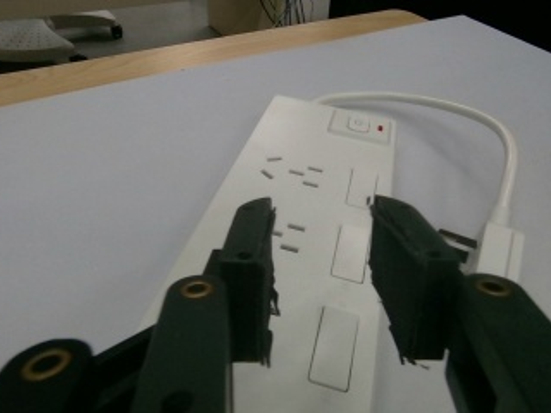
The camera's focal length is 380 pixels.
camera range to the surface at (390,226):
9 centimetres.
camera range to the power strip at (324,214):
18 centimetres.
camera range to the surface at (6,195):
21 centimetres.
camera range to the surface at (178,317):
7 centimetres.
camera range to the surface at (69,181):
22 centimetres.
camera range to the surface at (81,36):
168 centimetres.
